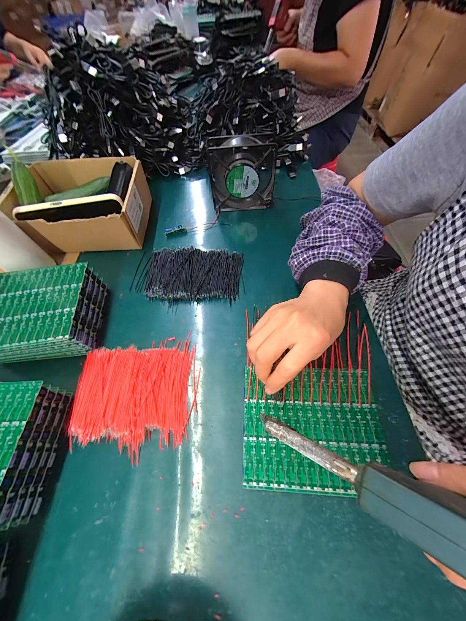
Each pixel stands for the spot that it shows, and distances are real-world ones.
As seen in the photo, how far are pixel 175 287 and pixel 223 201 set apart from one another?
21.8 centimetres

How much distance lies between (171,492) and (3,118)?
49.39 inches

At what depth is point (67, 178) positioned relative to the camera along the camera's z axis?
451 mm

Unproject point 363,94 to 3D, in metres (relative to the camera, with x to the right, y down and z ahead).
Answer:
(0.491, -0.814, 0.832)

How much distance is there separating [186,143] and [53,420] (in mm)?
606

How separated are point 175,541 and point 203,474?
59 millimetres

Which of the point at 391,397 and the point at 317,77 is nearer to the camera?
the point at 391,397

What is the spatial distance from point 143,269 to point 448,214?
422 millimetres

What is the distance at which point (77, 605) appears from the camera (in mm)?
201

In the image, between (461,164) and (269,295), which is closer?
(461,164)

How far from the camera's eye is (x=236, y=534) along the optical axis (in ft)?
0.717

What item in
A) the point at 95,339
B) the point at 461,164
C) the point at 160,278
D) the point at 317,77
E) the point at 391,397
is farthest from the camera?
the point at 317,77

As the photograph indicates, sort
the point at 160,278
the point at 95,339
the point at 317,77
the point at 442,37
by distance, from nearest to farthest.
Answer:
the point at 95,339 < the point at 160,278 < the point at 317,77 < the point at 442,37

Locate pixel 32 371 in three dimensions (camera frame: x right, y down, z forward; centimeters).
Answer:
(-31.5, 9.6, 34.8)

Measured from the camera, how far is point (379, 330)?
1.163 feet

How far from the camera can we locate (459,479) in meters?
0.159

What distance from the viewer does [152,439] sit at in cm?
26.5

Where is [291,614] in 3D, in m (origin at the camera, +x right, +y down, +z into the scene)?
(0.050, 0.260, 0.189)

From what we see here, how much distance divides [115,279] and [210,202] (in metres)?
0.254

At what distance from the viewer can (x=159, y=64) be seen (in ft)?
2.575

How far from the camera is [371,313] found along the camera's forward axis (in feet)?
1.254

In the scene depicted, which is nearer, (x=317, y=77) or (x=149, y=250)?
(x=149, y=250)

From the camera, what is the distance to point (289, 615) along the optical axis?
0.189m
